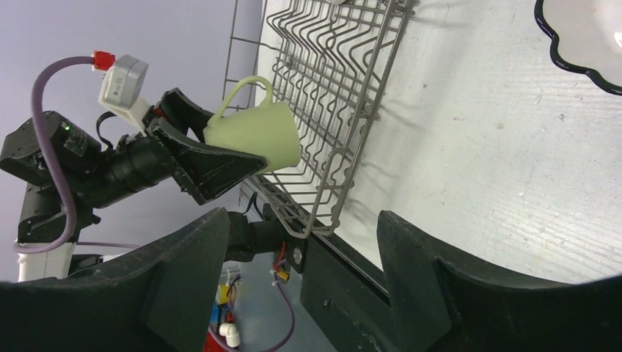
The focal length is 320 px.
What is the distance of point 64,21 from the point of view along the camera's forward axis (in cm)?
61.0

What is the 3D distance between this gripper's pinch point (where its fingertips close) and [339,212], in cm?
29.4

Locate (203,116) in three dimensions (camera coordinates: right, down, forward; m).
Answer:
(-0.133, -0.074, 0.403)

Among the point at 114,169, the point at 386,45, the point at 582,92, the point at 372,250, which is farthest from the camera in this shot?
the point at 372,250

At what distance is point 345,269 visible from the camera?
1.500 feet

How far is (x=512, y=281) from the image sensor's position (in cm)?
6.2

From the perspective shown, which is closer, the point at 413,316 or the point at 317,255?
the point at 413,316

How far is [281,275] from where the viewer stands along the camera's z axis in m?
0.637

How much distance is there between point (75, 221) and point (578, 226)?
464 mm

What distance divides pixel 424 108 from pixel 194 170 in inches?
9.81

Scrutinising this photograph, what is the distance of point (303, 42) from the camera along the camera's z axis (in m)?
0.549

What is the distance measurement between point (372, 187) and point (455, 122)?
136 millimetres

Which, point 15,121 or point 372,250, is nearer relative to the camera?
point 372,250

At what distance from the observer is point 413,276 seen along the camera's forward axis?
0.098 metres

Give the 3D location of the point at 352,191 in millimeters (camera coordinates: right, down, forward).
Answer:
(61, 22, 442)

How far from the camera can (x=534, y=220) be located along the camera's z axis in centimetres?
24.0

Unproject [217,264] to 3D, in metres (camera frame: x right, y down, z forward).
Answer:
(-0.036, 0.035, 0.127)

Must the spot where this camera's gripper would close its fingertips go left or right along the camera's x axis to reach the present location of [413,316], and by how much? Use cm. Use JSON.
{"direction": "right", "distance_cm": 3.5}

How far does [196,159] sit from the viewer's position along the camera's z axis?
32.9cm

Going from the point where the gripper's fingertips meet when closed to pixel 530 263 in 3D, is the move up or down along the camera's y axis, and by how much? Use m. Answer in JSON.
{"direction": "down", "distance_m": 0.050}

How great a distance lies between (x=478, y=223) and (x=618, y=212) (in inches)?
3.74

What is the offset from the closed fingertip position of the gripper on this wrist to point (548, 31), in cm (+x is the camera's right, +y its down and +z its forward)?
(14.9, -10.6, 4.2)

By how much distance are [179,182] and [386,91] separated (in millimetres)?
260

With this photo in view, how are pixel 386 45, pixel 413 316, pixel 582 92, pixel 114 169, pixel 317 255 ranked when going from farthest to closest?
pixel 317 255, pixel 386 45, pixel 114 169, pixel 582 92, pixel 413 316

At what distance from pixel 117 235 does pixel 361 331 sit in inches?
25.27

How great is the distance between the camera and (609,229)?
202mm

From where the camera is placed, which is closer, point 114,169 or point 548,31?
point 548,31
